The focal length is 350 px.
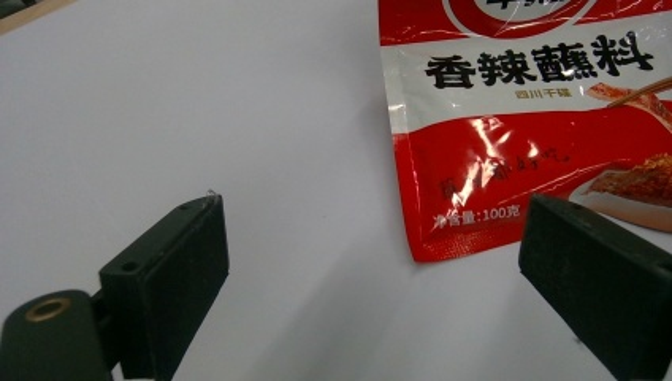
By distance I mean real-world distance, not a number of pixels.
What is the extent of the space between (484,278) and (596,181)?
6.7 centimetres

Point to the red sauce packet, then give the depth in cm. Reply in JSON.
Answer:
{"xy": [523, 119], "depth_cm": 16.7}

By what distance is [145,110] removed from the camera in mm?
225

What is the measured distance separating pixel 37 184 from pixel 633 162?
0.996 ft

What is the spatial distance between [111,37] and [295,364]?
29.5cm

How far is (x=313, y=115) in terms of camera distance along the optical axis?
0.21 meters

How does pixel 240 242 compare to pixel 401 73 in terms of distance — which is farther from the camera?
pixel 401 73

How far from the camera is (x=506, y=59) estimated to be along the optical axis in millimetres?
182

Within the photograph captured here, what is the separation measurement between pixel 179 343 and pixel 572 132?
18.0cm

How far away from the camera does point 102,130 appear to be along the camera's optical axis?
0.711ft

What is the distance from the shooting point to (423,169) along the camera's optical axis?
166 millimetres

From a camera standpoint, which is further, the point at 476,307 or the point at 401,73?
the point at 401,73

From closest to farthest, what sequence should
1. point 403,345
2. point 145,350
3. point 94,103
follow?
1. point 145,350
2. point 403,345
3. point 94,103

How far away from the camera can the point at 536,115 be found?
167 mm

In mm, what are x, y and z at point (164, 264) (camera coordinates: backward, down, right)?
(-69, 15, -35)

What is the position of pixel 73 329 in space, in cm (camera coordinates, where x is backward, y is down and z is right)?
(-5.6, 2.3, -4.3)

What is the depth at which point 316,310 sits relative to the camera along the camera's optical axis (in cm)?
14.5

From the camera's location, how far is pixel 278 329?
0.14m
